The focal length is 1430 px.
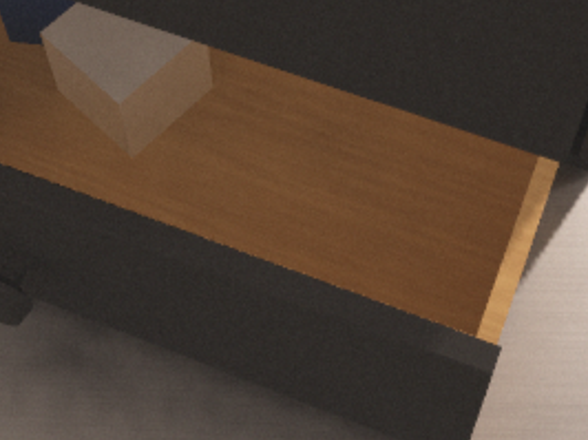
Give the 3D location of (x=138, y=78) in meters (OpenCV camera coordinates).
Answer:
(-0.069, -0.062, 0.626)

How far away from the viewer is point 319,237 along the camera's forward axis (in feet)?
2.141

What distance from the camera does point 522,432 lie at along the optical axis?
629mm

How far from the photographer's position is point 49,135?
67.5 centimetres

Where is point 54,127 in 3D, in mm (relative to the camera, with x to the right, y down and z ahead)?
(-115, -44, 677)

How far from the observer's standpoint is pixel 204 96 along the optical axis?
0.683 m

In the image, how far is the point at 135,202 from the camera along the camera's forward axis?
26.01 inches

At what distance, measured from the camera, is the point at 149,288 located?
567 millimetres

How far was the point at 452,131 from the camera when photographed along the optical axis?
26.52 inches

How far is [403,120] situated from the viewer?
0.676m

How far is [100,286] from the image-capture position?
0.589 metres
